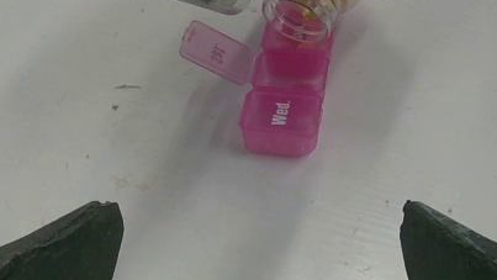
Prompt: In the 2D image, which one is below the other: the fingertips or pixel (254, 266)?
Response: pixel (254, 266)

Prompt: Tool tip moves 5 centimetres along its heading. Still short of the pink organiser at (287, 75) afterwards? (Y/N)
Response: Y

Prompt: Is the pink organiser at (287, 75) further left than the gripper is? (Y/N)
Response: N

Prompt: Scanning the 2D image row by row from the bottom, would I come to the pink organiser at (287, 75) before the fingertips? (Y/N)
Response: N

